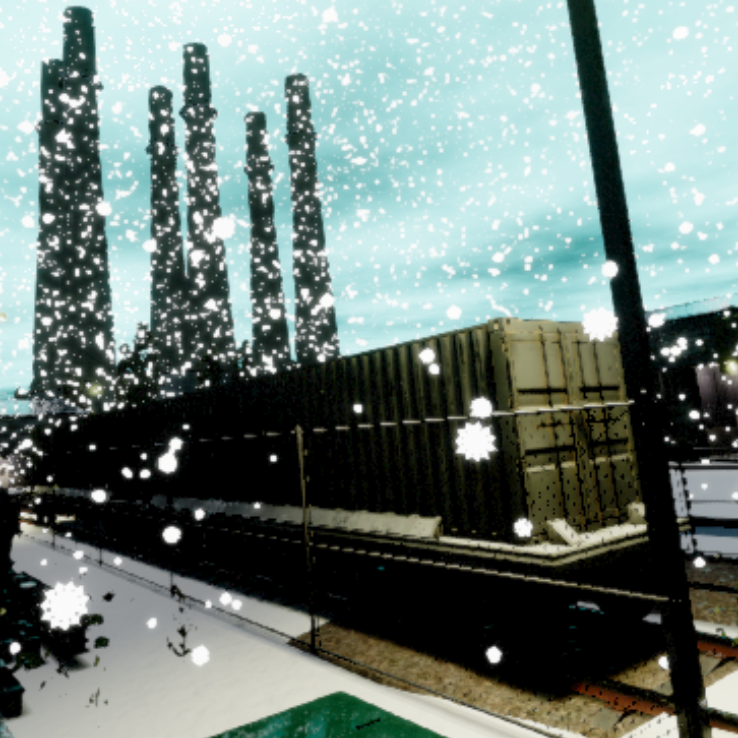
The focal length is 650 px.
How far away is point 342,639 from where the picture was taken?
31.6 ft

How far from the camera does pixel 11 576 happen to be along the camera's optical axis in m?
12.6

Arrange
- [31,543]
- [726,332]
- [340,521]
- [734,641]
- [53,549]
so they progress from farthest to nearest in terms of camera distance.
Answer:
[726,332], [31,543], [53,549], [340,521], [734,641]

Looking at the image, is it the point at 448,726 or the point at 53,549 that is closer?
the point at 448,726

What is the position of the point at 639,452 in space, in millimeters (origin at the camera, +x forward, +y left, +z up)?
(5937, -2277, -699)

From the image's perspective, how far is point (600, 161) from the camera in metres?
6.14

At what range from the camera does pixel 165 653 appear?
970 cm

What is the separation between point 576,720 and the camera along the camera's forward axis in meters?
6.98

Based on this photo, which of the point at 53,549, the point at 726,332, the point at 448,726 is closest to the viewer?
the point at 448,726

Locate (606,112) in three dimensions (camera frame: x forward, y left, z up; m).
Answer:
(6.17, -2.16, 2.38)

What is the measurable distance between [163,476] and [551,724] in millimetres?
11634

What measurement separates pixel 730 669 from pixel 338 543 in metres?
5.16

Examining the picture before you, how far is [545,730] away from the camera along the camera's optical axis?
684 cm

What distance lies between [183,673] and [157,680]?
1.17ft

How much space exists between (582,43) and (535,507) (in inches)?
196

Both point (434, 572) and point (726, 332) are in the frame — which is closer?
point (434, 572)

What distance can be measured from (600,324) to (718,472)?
116ft

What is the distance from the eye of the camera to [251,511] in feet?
40.6

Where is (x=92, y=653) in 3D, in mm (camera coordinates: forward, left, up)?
(9847, 4300, -4363)

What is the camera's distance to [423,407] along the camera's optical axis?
9072 millimetres

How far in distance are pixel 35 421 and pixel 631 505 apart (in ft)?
237

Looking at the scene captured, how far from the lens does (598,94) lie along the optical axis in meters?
6.14

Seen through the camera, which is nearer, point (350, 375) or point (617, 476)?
point (617, 476)
